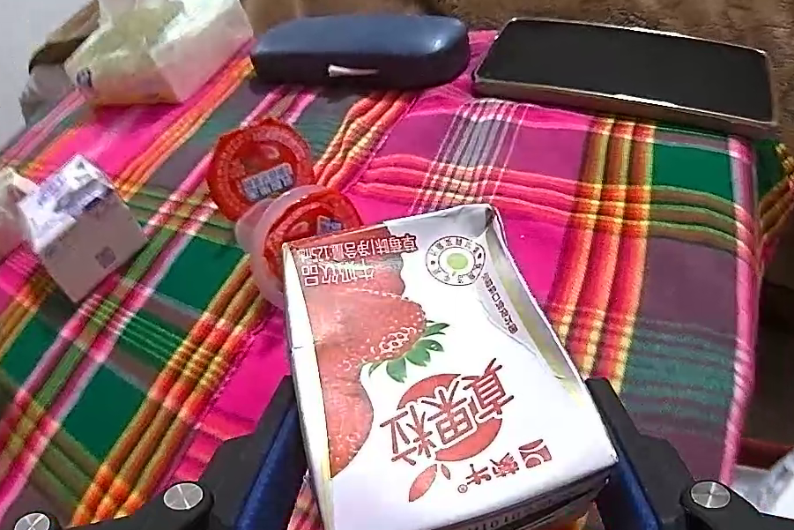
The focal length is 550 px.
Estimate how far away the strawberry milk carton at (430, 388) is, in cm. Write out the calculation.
True size ≈ 5.1 cm
Opposite edges: (299, 421), (568, 355)
Apparent size = √((568 − 299)² + (421 − 355)²) = 277 px
Distance = focal length × true size ÷ apparent size = 550 × 5.1 ÷ 277 = 10.1 cm
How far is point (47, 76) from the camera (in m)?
0.638
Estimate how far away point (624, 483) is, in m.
0.083
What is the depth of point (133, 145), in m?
0.321
